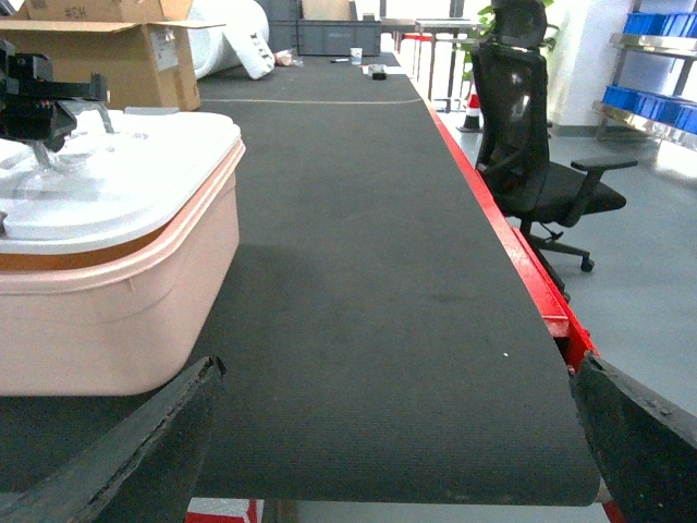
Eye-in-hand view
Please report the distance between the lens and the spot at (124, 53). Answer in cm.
About 109.6 cm
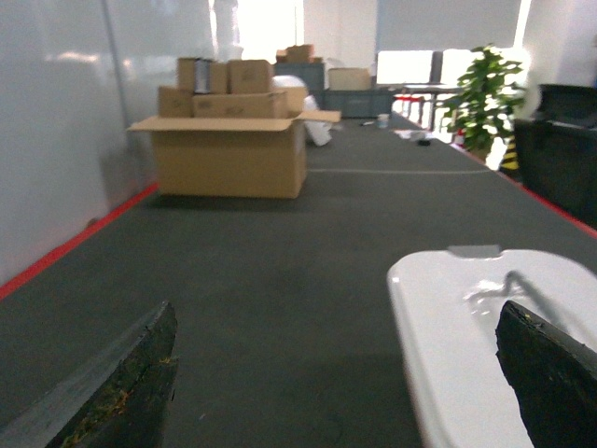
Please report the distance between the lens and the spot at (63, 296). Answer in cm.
About 70.7 cm
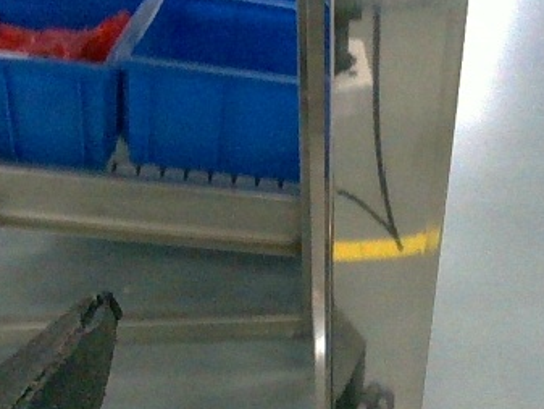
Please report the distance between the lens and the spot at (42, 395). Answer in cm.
About 8.5 cm
